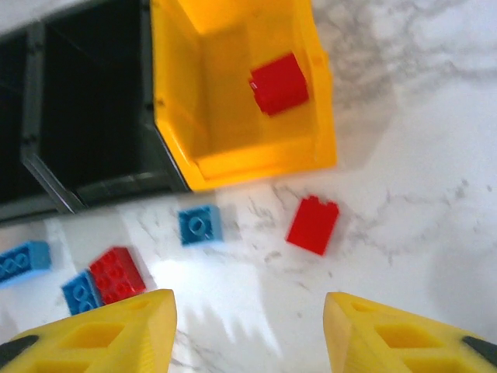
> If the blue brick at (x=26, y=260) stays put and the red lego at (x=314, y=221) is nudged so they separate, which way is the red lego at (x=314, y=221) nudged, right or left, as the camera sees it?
Right
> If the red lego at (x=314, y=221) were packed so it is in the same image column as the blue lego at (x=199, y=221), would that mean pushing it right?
No
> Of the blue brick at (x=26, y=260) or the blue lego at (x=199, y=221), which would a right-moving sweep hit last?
The blue lego
